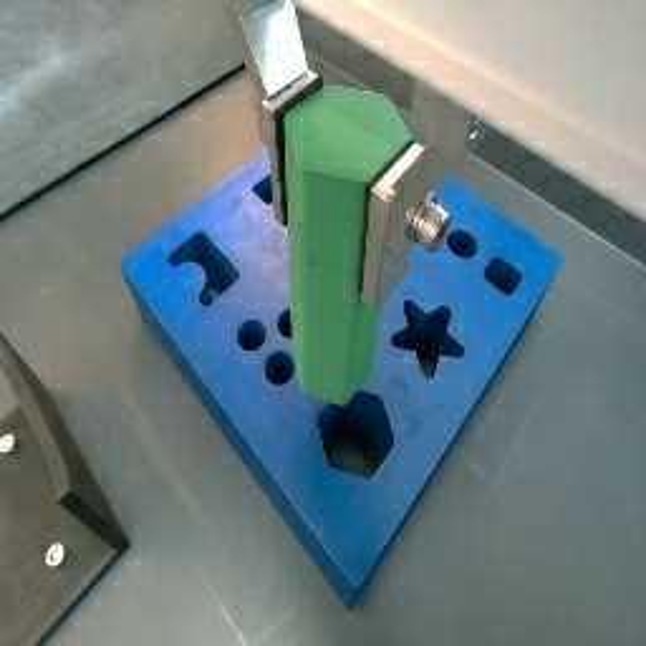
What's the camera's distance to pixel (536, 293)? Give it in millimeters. 269
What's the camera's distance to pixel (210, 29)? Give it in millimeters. 472
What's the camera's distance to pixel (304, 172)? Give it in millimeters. 115
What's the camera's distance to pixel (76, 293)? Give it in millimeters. 334
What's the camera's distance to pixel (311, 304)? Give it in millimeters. 146
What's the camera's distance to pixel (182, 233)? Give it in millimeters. 297
